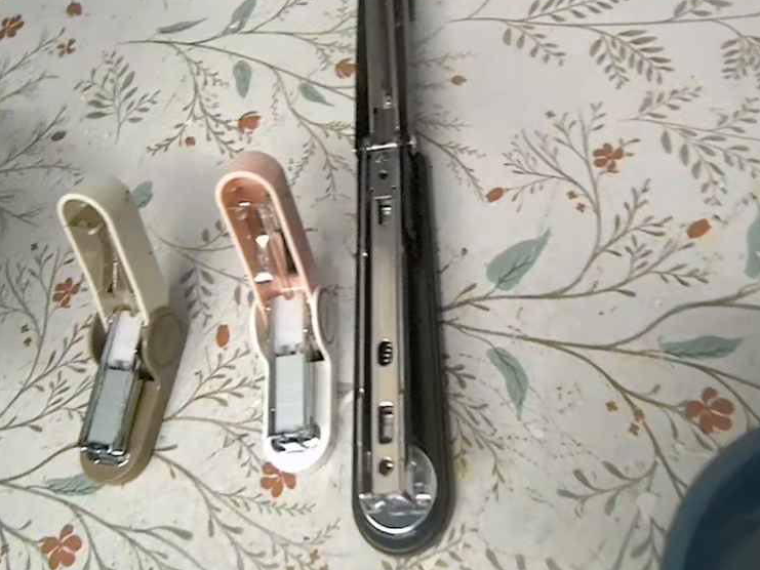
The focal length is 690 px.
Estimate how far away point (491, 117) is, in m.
0.32
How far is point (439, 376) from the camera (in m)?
0.26
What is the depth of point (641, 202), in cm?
28.8
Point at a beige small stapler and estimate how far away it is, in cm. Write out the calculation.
Position in the image: (137, 330)
Edge pixels: (113, 180), (138, 473)
Size in the image = sqrt((138 - 113)^2 + (473 - 180)^2) = 294 px
Actual size ≈ 10.7 cm
Depth = focal length * actual size / size in the image = 690 * 10.7 / 294 = 25.1 cm
